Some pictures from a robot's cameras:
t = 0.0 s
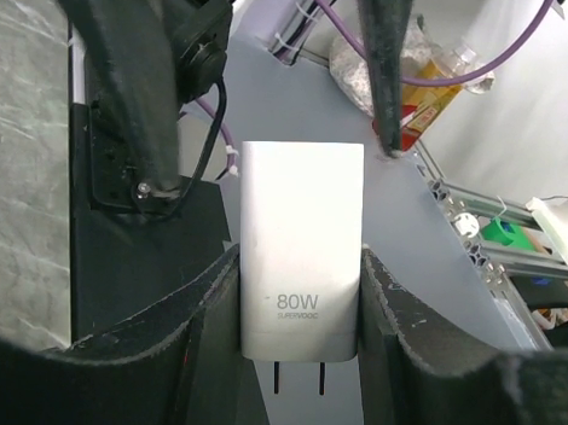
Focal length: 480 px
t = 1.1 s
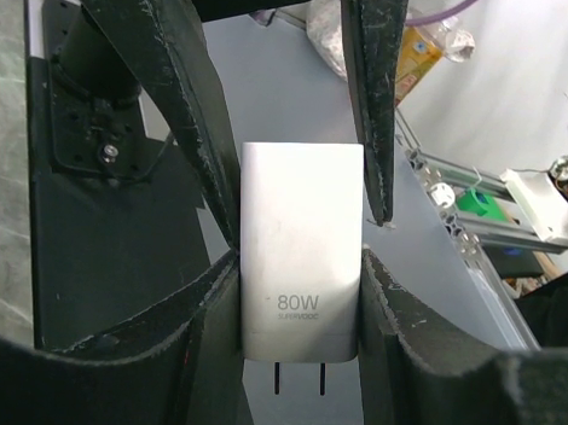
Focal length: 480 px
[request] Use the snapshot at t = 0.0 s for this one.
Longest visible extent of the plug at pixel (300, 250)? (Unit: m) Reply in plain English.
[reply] I'd say 0.054 metres.
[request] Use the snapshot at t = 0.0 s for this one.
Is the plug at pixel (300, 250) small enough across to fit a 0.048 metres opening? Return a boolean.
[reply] true
